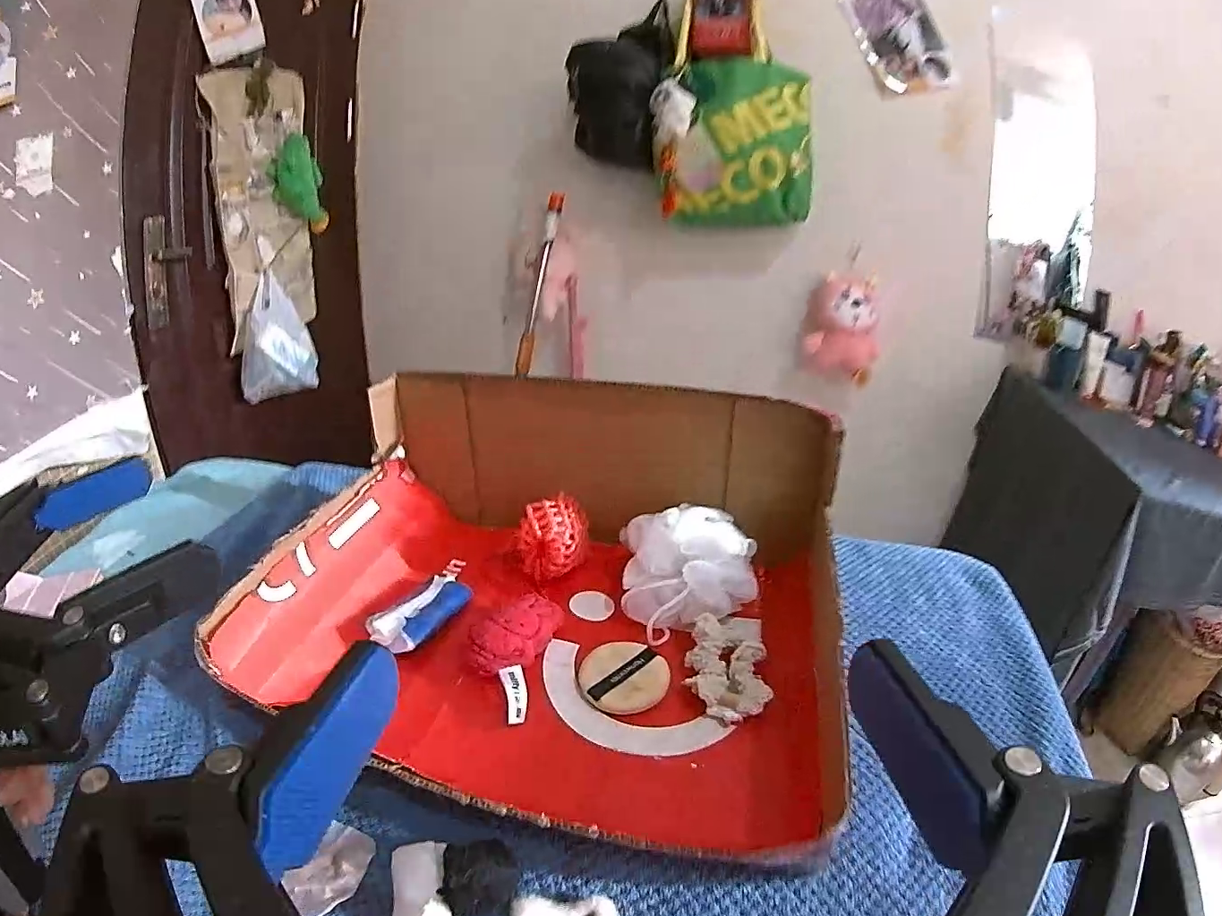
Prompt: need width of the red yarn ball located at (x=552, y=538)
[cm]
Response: 5.2 cm.

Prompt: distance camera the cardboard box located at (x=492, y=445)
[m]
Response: 0.431 m.

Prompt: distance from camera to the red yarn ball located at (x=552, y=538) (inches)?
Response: 14.5 in.

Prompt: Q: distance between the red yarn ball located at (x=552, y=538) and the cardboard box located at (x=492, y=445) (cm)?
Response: 10.8 cm.

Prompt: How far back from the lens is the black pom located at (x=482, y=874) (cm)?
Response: 18.2 cm.

